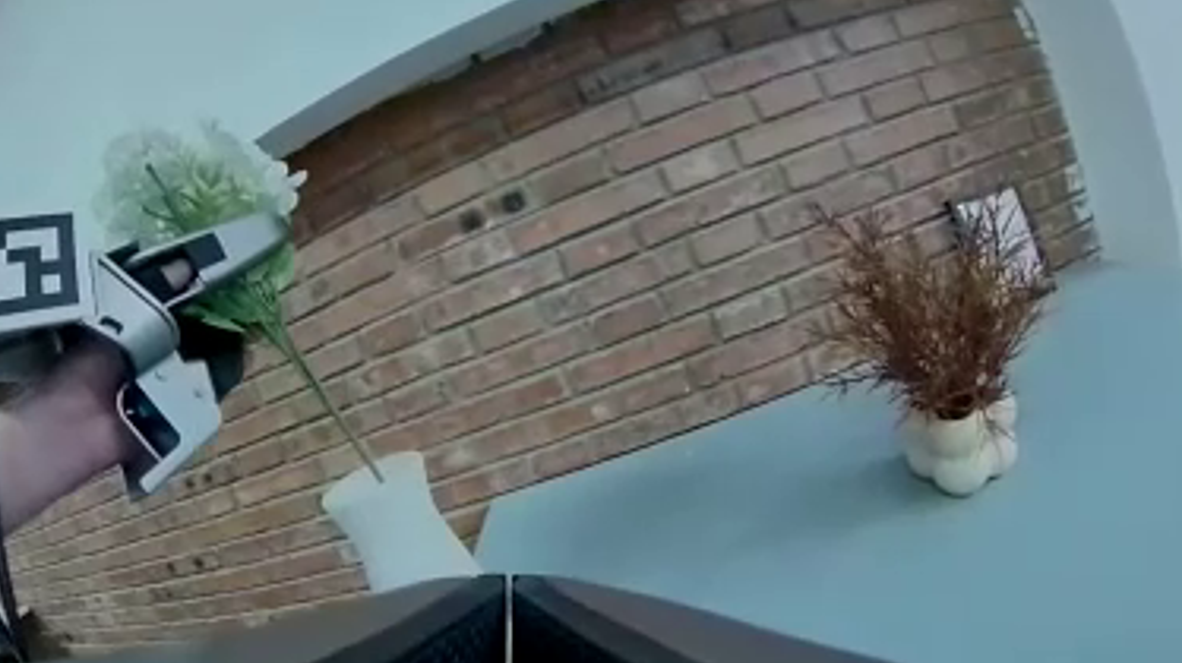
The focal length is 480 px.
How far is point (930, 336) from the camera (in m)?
0.32
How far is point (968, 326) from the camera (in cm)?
29.6
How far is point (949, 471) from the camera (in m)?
0.34
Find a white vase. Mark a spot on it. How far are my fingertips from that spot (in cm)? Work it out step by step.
Where the fingertips would meet: at (492, 567), depth ≈ 10.7 cm
White vase: at (396, 522), depth ≈ 30.8 cm
Forward = object depth − fingertip depth = 30.8 − 10.7 = 20.1 cm
Right of the fingertips ≈ -7.8 cm
Down from the fingertips ≈ 6.9 cm
Total distance = √(forward² + right² + down²) = √(20.1² + (-7.8)² + 6.9²) = 22.6 cm
